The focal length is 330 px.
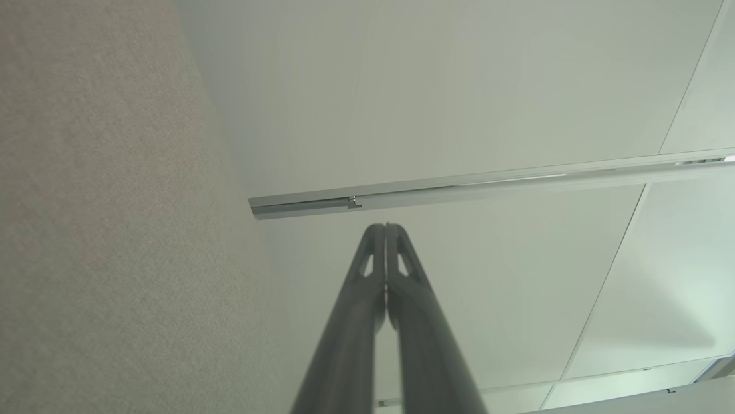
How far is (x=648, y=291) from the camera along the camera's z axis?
101.6cm

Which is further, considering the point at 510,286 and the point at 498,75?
the point at 510,286

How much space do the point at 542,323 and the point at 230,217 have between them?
3.649 ft

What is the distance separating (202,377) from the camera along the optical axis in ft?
0.88

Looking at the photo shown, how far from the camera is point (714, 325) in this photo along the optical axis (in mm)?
1157

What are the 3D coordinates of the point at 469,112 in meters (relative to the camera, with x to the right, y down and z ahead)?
(0.213, -0.199, 0.672)

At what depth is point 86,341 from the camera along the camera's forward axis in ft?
0.57

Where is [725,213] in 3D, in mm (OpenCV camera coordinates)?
(1040, 19, 841)

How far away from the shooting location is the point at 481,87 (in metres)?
0.64

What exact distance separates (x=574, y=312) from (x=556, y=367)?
34.8 centimetres

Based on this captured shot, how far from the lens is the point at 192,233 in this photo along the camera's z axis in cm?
28.3

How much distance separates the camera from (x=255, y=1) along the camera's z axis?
1.791ft

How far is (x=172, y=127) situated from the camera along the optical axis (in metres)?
0.28

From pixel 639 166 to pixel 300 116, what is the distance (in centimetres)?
82.2

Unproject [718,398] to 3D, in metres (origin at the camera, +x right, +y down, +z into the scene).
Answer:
(1.601, 0.878, 1.290)

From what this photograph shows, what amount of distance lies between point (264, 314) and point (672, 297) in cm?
136.4

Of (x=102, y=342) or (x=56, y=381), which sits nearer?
(x=56, y=381)

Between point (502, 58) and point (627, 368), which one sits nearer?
point (502, 58)

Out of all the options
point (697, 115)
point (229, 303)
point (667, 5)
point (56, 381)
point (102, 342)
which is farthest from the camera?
point (697, 115)

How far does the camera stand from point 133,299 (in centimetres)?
20.8

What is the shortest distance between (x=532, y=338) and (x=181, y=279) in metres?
1.21

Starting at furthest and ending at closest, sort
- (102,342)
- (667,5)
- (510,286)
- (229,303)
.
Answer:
(510,286), (667,5), (229,303), (102,342)

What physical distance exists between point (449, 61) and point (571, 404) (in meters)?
1.62
